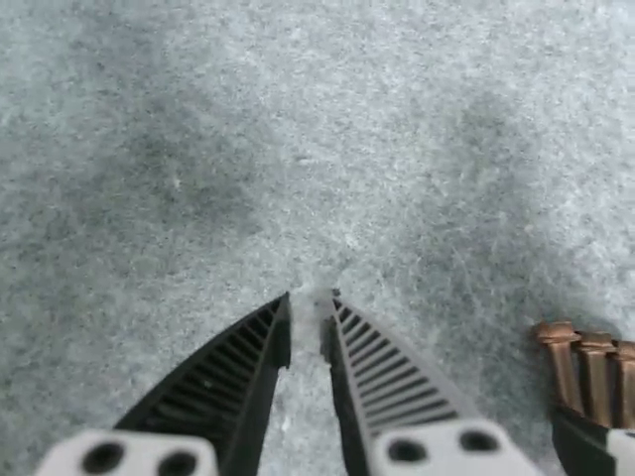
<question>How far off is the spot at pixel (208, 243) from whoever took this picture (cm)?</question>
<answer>21.5 centimetres</answer>
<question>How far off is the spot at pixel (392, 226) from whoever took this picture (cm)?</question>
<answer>22.8 centimetres</answer>
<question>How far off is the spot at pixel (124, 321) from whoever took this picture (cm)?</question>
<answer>20.1 centimetres</answer>
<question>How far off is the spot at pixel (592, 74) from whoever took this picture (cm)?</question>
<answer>27.0 centimetres</answer>
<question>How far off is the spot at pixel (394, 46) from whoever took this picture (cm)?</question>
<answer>26.0 centimetres</answer>
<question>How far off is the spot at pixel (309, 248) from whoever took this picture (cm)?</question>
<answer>21.9 centimetres</answer>
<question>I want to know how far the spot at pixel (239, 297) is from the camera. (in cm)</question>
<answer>20.9 centimetres</answer>
